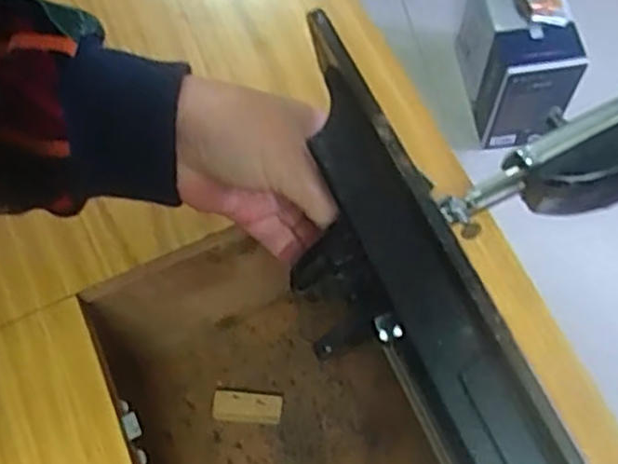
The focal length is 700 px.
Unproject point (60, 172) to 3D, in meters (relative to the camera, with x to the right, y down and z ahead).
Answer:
(-0.107, -0.025, 0.301)

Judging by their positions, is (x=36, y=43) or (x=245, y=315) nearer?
(x=36, y=43)

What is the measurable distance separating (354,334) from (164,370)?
323 mm

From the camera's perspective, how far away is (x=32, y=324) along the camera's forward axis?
432mm

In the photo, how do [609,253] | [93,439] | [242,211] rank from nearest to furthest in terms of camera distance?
[242,211] → [93,439] → [609,253]

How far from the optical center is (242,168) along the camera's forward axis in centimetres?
30.9

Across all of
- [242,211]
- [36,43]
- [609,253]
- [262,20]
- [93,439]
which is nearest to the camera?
[36,43]

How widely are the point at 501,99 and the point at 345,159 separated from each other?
89.3 centimetres

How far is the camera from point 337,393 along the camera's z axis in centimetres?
61.7

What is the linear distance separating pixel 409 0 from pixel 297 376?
115.0cm

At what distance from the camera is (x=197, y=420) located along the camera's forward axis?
58.4 cm

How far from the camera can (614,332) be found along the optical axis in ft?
3.847

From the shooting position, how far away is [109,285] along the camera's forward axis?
0.449 meters

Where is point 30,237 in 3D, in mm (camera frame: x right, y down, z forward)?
(-180, 3, 453)

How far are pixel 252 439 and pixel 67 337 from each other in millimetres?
219

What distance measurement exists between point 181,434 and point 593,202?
0.384m

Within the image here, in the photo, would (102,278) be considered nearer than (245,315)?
Yes

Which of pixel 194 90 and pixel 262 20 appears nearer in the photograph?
pixel 194 90

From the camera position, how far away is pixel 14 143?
28.9cm

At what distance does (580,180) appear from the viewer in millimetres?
317

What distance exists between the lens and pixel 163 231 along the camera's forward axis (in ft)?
1.474

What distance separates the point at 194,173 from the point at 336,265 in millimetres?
78

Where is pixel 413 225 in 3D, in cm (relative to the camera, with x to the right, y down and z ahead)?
(3.8, -0.2, 25.5)
